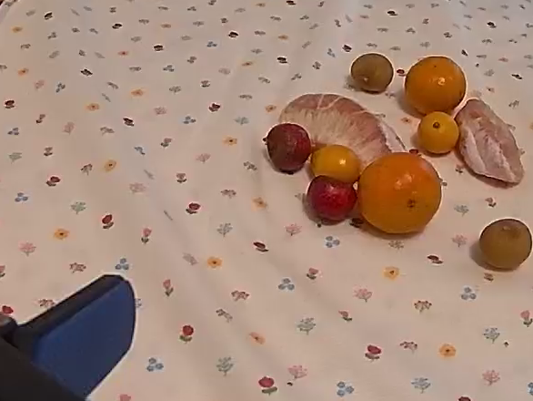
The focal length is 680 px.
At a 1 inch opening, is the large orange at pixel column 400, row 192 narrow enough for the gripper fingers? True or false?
false

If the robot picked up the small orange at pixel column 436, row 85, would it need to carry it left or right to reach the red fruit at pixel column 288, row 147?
left

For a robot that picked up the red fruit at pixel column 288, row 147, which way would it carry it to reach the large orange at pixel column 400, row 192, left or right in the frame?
right

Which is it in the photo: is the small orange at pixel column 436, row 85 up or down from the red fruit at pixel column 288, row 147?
up

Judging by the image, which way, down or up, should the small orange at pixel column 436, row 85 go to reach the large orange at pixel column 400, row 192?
down

